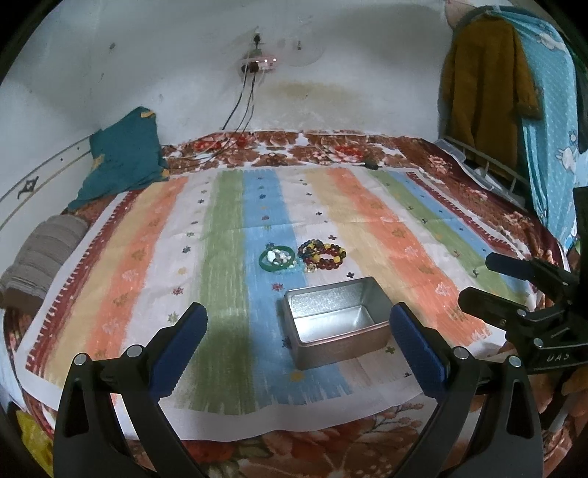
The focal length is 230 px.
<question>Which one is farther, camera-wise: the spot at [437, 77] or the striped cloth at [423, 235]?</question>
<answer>the spot at [437, 77]</answer>
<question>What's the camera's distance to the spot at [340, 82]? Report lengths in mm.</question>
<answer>around 950 mm</answer>
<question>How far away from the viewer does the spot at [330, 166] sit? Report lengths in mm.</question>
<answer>around 901 mm</answer>
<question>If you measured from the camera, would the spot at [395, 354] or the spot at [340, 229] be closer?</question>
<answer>the spot at [395, 354]</answer>
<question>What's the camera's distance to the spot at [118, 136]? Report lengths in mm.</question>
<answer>around 765 mm</answer>
